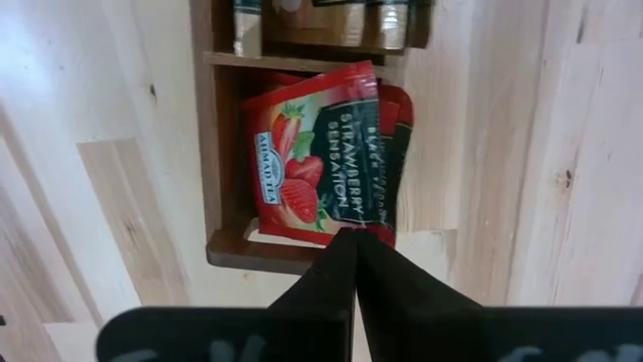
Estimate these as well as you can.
Range to the surface at 602,58? Reply in plain English. Answer: Its depth is about 15.5 cm.
Of the surface at 362,88 and the surface at 53,115, which lies nearer to the camera? Reply in plain English. Answer: It's the surface at 362,88.
Tell me how far into the scene the surface at 334,192 sits, measured from the camera. Reply in plain English. Answer: 12.1 cm or so.
I'd like the distance from the camera to the surface at 598,164. Reply in plain English. Answer: The depth is 17.5 cm.
Not the pixel distance, the real one: how far is the surface at 133,55 from the surface at 602,58? Reply in plain English. Answer: My estimate is 23.3 cm.
Tell me how far it is between the surface at 603,98 and the surface at 362,88. Reply in plain English. Answer: approx 14.0 cm
